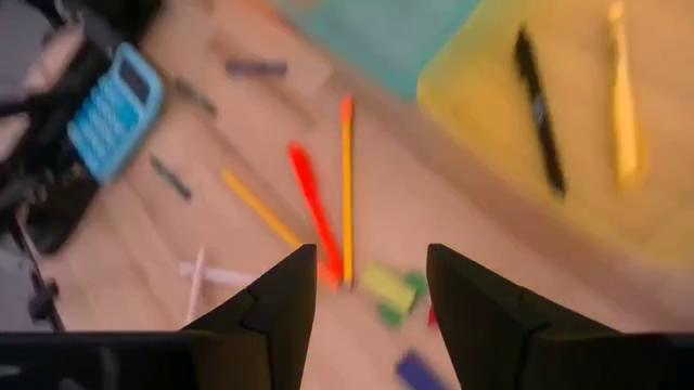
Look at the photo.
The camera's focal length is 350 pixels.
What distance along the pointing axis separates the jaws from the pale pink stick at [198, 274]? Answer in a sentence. The forward distance from the fingertips along the gripper's pointing direction to the pale pink stick at [198, 274] is 225 mm.
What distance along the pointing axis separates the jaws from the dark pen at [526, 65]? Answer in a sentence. The forward distance from the fingertips along the gripper's pointing direction to the dark pen at [526, 65] is 197 mm.
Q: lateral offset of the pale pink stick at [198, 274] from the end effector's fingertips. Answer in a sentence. To be in line with the pale pink stick at [198, 274], the fingertips should slide 166 mm to the left.
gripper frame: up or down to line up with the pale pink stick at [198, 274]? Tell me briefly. It's down in the gripper's frame.
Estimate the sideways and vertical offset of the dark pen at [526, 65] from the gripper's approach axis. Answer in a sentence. The gripper should go 132 mm to the right and 55 mm up.
